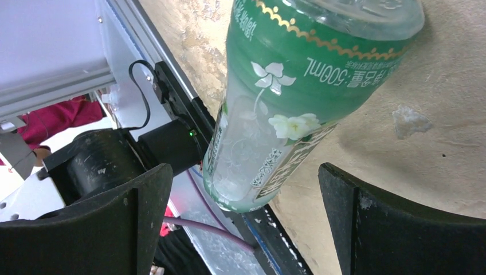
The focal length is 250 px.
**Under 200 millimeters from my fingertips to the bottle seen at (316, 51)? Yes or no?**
Yes

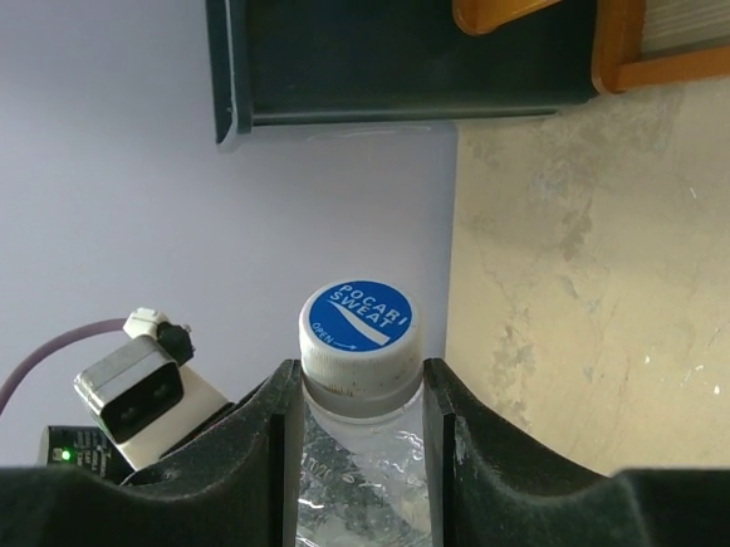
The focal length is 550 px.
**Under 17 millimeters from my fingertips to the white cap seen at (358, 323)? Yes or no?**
No

